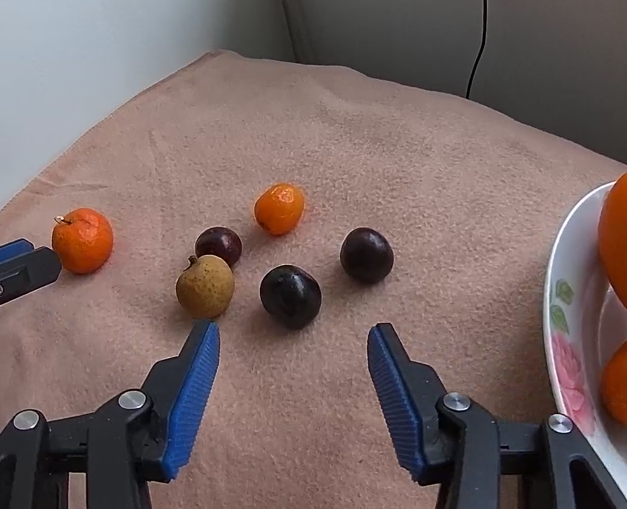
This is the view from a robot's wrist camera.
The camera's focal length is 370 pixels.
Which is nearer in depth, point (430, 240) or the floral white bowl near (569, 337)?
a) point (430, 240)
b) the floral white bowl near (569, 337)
b)
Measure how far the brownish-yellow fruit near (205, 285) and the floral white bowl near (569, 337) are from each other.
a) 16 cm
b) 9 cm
a)
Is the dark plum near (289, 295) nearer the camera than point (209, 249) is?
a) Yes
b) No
a)
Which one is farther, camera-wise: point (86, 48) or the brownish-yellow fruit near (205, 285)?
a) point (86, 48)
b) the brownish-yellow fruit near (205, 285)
a)
